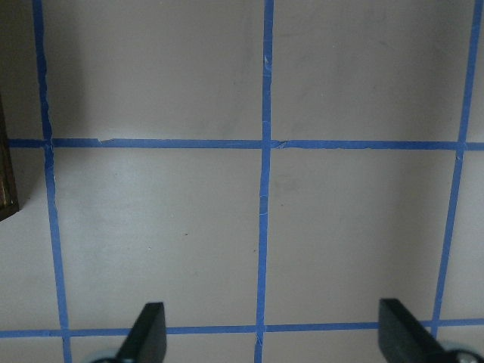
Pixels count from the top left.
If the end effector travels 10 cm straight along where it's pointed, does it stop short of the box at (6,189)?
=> Yes
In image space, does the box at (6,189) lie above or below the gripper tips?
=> Above
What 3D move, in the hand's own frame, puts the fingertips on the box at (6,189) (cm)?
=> Left by 27.8 cm, up by 2.3 cm and forward by 23.5 cm
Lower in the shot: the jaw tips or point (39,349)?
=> Point (39,349)
